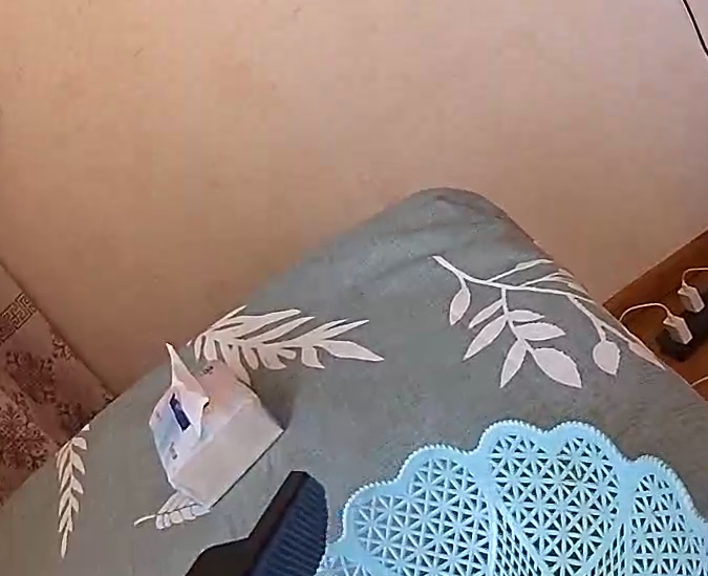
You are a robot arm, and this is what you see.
Question: Depth to point (12, 389), please.
A. 18.5 cm
B. 110.9 cm
C. 61.0 cm
D. 33.6 cm
Answer: B

Question: Compute the depth of point (50, 116) in camera coordinates.
A. 78.4 cm
B. 171.4 cm
C. 253.5 cm
D. 115.9 cm
Answer: D

Question: Given point (78, 70) and point (278, 325), return the one closer to the camera.
A. point (278, 325)
B. point (78, 70)
Answer: A

Question: From the camera's point of view, is point (37, 120) more than 200 cm away?
A. Yes
B. No
Answer: B

Question: Depth reading at point (695, 383)?
A. 115.6 cm
B. 55.3 cm
Answer: A

Question: How far away does point (239, 251) sit from the point where this was shot?
A. 570.7 cm
B. 129.7 cm
C. 272.1 cm
Answer: B

Question: Tell me how far it is between point (78, 70) and point (695, 383).
A. 138.0 cm
B. 83.7 cm
C. 374.8 cm
D. 227.4 cm
Answer: A

